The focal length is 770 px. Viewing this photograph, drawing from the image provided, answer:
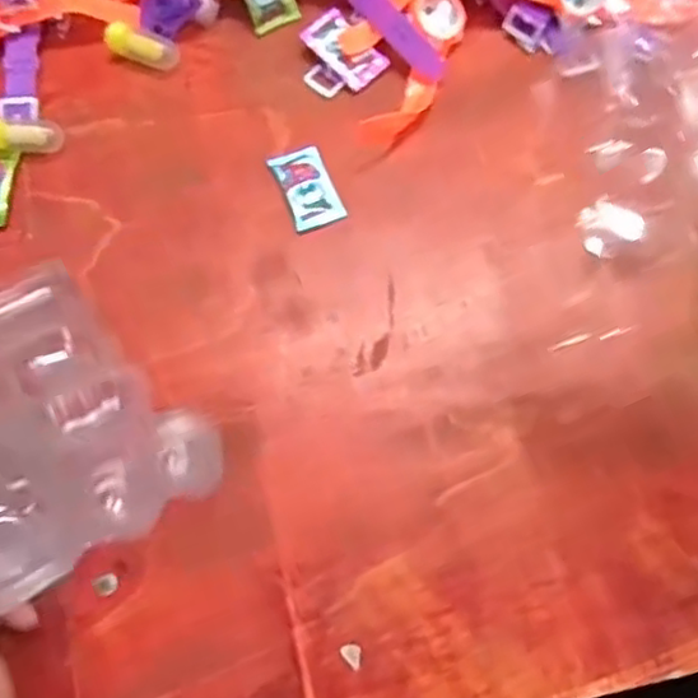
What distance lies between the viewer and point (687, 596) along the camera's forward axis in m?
0.384

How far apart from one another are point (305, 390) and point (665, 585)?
21.6cm

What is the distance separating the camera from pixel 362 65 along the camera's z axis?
0.495 metres

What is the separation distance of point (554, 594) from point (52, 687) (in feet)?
0.841

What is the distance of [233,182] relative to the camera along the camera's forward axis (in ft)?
1.572

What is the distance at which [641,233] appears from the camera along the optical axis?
43.5 cm

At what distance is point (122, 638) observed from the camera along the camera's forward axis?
0.393 metres

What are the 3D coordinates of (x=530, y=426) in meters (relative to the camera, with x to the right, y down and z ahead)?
(0.099, 0.042, 0.417)

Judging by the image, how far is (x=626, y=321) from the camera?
0.427 m

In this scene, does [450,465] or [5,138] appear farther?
[5,138]

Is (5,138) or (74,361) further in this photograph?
(5,138)

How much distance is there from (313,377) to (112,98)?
232 mm

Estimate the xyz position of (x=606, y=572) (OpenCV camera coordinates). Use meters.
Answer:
(0.133, 0.116, 0.390)

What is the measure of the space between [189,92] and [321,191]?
11.4cm

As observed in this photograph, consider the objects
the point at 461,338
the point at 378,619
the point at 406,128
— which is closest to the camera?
the point at 378,619

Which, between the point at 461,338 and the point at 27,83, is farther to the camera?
the point at 27,83

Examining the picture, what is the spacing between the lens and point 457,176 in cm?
47.6

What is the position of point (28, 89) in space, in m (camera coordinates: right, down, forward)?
(-0.206, -0.167, 0.510)

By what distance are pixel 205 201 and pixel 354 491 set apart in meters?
0.199

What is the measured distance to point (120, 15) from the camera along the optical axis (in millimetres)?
515

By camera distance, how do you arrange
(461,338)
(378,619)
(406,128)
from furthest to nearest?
(406,128) → (461,338) → (378,619)

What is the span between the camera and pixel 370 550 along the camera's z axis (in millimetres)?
404

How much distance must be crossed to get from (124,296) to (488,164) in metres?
0.233
